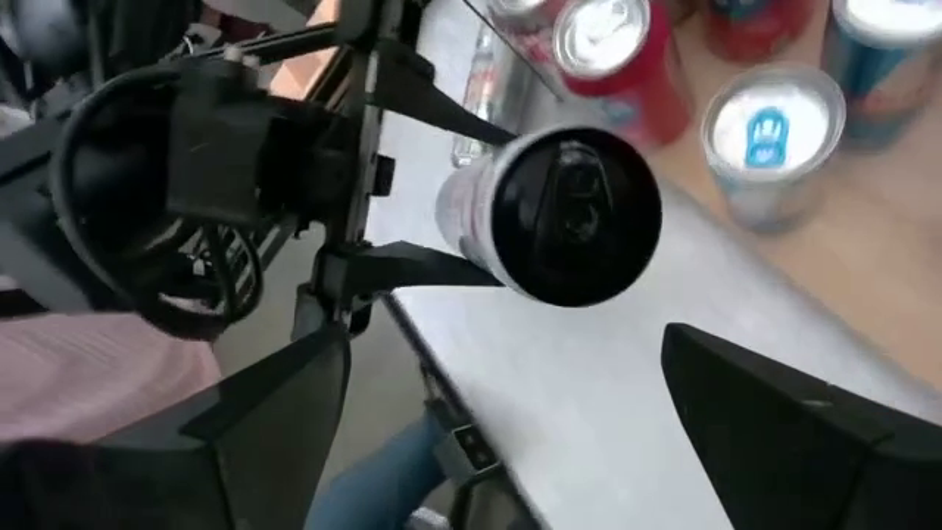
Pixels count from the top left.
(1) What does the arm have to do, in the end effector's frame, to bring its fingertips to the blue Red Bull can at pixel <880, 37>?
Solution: 5.9 inches to the right / 2.9 inches up / 4.2 inches forward
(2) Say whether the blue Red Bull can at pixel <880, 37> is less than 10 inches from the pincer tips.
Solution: yes
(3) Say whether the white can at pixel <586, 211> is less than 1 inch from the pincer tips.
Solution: no
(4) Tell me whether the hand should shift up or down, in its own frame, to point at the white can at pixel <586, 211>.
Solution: up
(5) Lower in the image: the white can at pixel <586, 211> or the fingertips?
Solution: the fingertips
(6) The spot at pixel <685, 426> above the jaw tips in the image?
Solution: no
